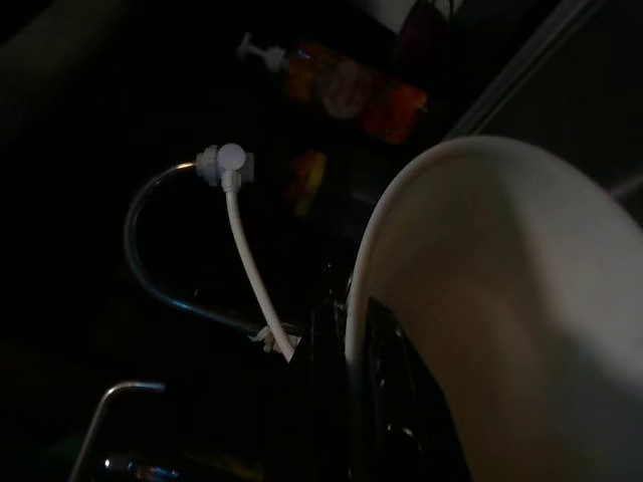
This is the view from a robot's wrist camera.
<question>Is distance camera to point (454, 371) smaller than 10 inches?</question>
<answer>Yes</answer>
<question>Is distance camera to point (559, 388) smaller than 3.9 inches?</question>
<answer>No</answer>
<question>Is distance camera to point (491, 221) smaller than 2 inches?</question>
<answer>No</answer>
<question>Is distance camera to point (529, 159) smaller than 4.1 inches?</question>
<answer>No</answer>
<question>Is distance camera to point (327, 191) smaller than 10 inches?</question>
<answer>No</answer>
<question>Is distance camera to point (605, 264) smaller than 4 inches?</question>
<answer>No</answer>
